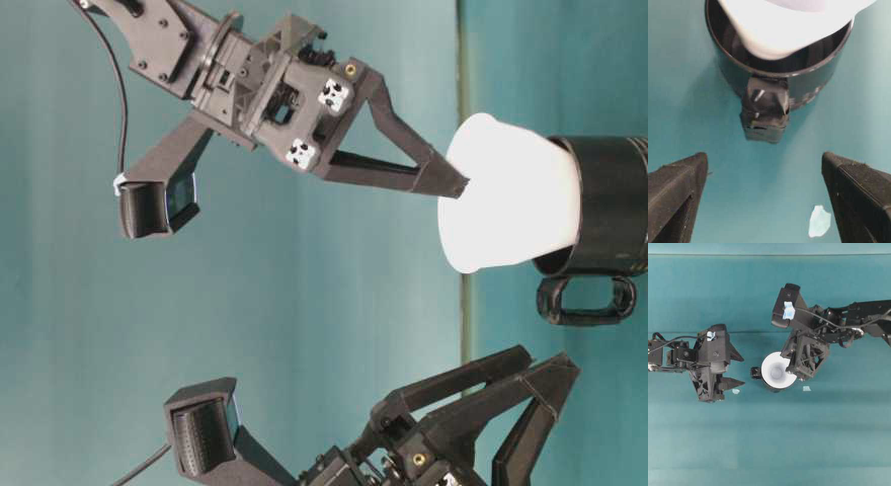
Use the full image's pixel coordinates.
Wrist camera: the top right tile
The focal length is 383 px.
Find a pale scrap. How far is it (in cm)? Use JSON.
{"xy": [819, 221], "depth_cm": 21.5}
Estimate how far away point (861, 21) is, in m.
0.245
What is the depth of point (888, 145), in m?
0.227
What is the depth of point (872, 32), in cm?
24.3
